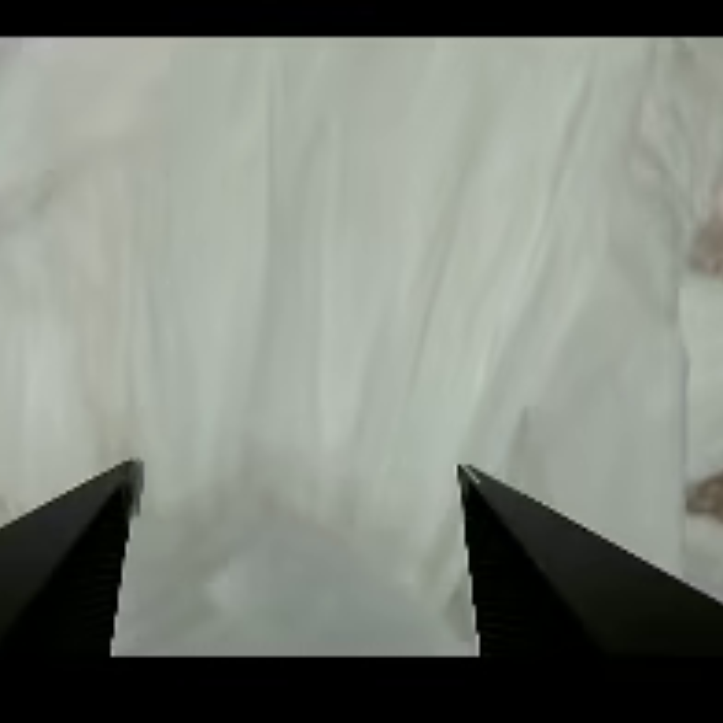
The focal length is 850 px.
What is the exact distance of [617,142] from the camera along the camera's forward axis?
36.7cm

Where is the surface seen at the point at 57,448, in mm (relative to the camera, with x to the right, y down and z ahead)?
(-129, 37, 348)

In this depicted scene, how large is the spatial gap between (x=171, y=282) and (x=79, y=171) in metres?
0.061

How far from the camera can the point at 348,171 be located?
35.4 centimetres

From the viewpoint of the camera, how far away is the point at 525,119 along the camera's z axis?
363 mm

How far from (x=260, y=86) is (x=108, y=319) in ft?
0.376

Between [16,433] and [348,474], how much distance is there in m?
0.143

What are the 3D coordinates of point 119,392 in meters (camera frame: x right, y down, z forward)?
(-0.099, 0.013, 0.340)

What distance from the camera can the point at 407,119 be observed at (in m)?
0.358

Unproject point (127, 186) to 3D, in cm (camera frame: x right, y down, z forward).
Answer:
(-9.6, -7.2, 34.3)

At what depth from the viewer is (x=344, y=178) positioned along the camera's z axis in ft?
1.162

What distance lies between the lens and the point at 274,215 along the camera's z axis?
1.144ft

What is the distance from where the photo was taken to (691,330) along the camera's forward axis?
0.385 m

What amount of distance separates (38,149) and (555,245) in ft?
0.724

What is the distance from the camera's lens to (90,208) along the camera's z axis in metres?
0.343

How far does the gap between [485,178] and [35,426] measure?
0.713 ft

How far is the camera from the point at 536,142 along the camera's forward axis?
0.364 meters

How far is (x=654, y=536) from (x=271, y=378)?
188 mm
